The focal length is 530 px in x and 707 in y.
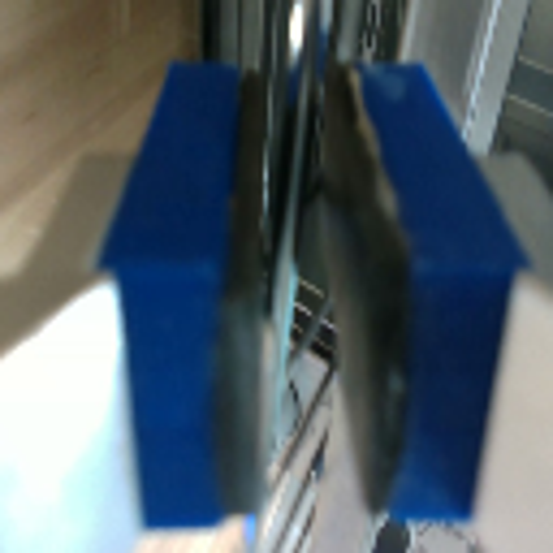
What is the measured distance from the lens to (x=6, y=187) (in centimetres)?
15.4

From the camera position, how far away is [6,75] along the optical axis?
145mm

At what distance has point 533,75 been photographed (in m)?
0.384

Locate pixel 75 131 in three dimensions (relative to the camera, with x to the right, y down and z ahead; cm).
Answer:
(-6.5, -3.5, 17.3)

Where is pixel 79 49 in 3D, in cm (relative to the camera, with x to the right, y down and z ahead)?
(-6.1, -5.2, 16.6)

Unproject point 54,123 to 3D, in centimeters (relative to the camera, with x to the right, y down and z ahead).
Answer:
(-6.8, -3.5, 16.4)

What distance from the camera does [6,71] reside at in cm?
14.4

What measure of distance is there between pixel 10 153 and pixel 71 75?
2.7cm

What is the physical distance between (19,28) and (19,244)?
1.86 inches

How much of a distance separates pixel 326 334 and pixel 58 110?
0.133 m

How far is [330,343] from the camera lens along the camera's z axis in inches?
9.57

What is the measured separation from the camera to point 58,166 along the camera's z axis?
17.0 cm

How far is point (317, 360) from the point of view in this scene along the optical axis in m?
0.246

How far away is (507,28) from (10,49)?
0.529 feet

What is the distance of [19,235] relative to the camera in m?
0.162

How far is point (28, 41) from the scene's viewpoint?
14.8 centimetres
